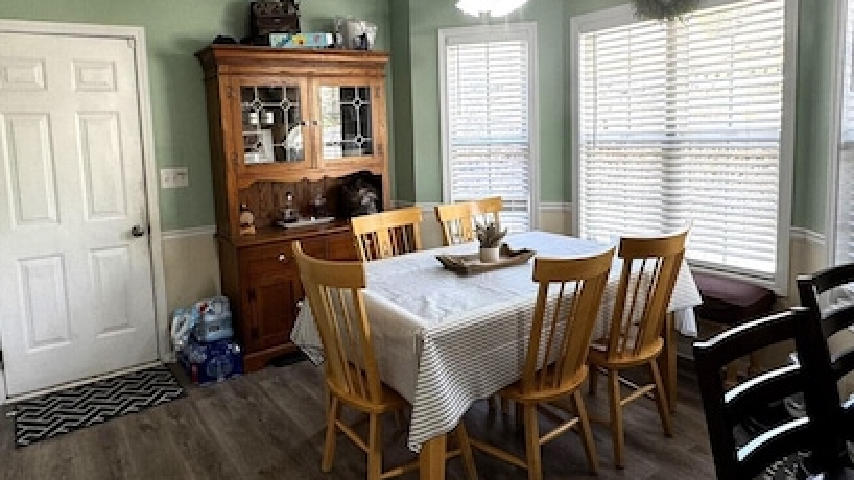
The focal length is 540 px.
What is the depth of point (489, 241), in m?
2.559
